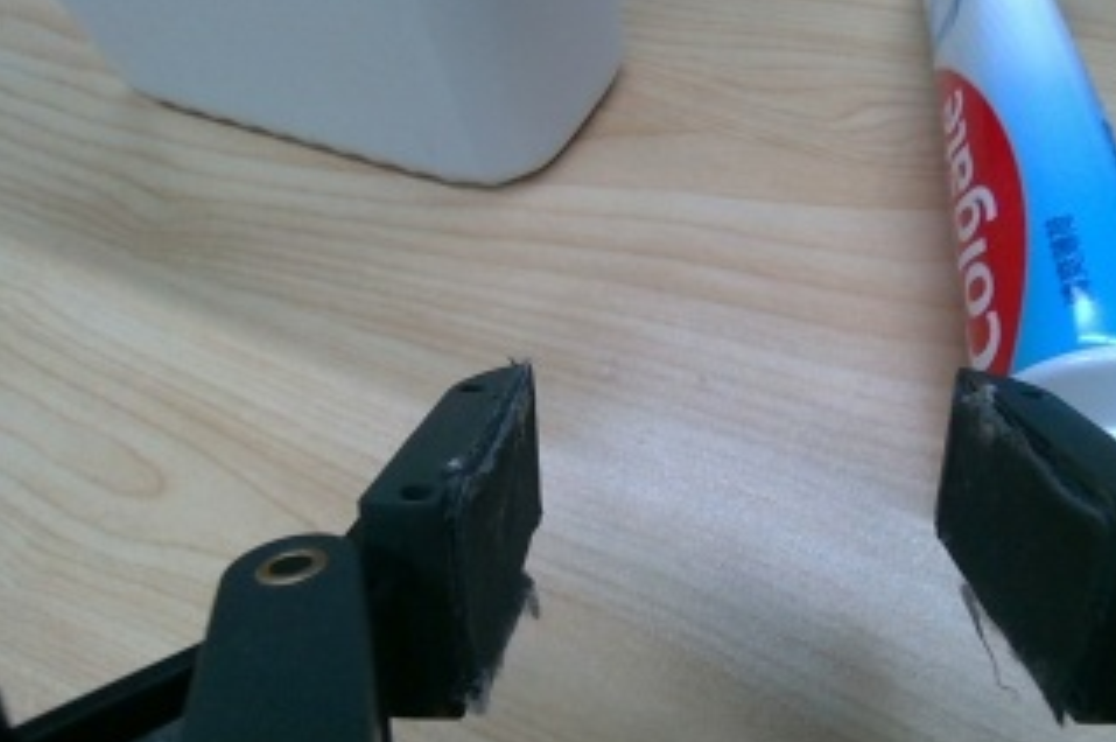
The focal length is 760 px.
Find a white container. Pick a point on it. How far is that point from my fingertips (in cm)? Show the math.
Where the fingertips would meet: pixel (737, 439), depth ≈ 11.2 cm
White container: pixel (428, 71), depth ≈ 15.9 cm
Ahead = object depth - fingertip depth = 15.9 - 11.2 = 4.7 cm
Right of the fingertips ≈ -6.1 cm
Down from the fingertips ≈ -7.4 cm
Straight-line distance = √(ahead² + right² + down²) = √(4.7² + (-6.1)² + (-7.4)²) = 10.7 cm
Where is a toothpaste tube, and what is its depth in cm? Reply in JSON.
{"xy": [1082, 320], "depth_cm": 11.6}
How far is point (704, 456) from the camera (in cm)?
14.8
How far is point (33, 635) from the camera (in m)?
0.136
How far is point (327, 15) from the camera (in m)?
0.156
